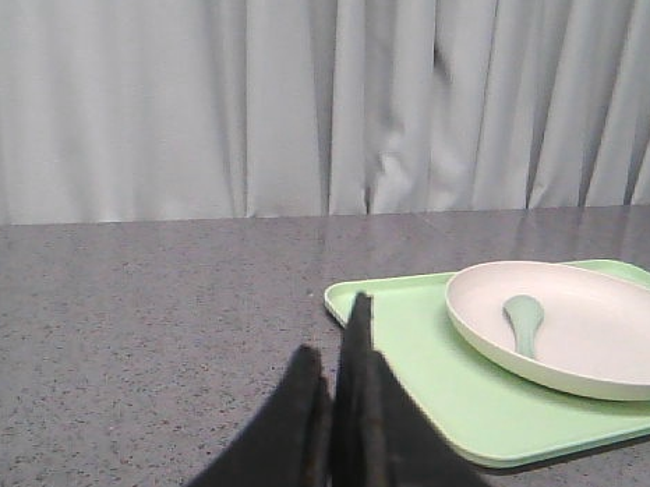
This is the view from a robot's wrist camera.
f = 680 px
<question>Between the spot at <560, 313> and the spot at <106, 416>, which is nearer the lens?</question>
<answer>The spot at <106, 416>.</answer>
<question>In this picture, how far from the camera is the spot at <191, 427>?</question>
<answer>448 millimetres.</answer>
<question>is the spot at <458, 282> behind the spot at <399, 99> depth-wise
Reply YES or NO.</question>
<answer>NO.</answer>
